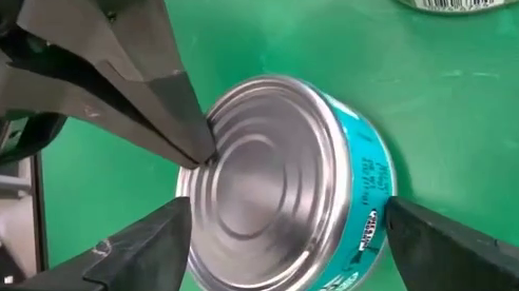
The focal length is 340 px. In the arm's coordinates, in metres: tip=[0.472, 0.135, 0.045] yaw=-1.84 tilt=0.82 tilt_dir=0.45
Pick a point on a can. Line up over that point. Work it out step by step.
Can: pixel (276, 221)
Where the gripper would land: (297, 215)
Offset right in the picture ≈ -0.006 m
Offset up in the picture ≈ -0.003 m
Picture right, in the arm's axes = (cos(yaw), sin(yaw)) = (cos(-1.84), sin(-1.84)) = (-0.266, -0.964)
Picture up, in the arm's axes = (-sin(yaw), cos(yaw)) = (0.964, -0.266)
Move = offset right * picture right + offset up * picture up = -0.006 * (-0.266, -0.964) + (-0.003) * (0.964, -0.266) = (-0.001, 0.007) m
Goal = tip + move = (0.472, 0.135) + (-0.001, 0.007) = (0.471, 0.142) m
Distance to move = sqrt((-0.001)^2 + 0.007^2) = 0.007 m
Lined up to begin with (within 0.02 m)? 0.007 < 0.02, so yes
